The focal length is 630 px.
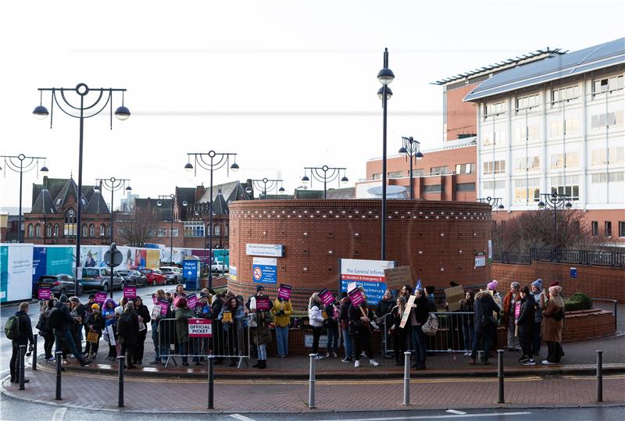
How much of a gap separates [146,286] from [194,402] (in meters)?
37.9

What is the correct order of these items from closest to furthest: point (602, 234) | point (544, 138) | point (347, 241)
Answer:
point (347, 241) < point (602, 234) < point (544, 138)

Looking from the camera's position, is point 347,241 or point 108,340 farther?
point 347,241

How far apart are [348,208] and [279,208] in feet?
8.51

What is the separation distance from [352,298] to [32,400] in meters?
6.54

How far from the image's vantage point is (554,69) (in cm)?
5812

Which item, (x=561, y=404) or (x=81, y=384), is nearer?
(x=561, y=404)

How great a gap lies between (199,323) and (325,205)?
9.05 m

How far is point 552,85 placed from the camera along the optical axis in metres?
59.0

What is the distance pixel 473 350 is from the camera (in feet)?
44.4

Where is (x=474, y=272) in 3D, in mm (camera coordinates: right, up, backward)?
(6121, -2331, -23766)

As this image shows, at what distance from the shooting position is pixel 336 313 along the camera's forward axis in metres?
14.4

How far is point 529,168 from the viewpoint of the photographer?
204 feet

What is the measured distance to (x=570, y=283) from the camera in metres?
31.7

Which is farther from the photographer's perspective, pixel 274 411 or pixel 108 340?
pixel 108 340

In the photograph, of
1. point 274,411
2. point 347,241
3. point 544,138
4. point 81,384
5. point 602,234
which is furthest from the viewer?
point 544,138

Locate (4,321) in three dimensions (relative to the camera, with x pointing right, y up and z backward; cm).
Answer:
(-1242, -447, -2536)

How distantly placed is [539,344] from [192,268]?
32.4m

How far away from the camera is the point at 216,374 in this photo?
13164mm

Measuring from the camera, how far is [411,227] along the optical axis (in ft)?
72.2

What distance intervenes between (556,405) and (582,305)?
32.9ft

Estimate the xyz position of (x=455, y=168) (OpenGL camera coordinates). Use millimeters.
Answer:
(16438, 4864, -72562)

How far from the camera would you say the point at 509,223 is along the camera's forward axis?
166 feet
